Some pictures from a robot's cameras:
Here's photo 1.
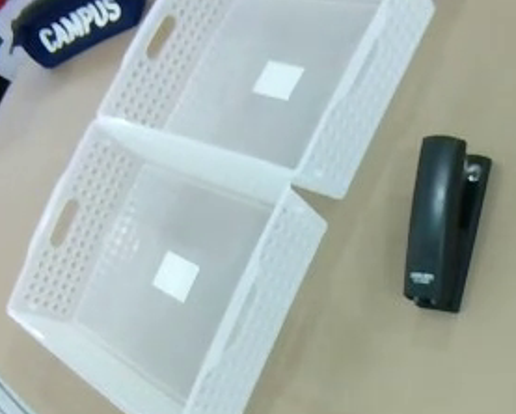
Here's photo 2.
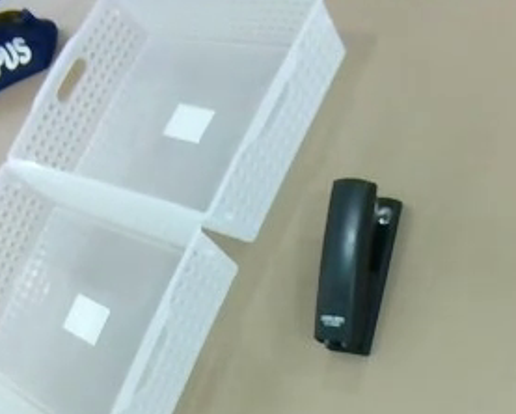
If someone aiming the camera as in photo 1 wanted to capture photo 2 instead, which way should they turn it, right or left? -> Right
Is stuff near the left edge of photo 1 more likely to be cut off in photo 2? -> Yes
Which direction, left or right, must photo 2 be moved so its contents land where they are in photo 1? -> Right
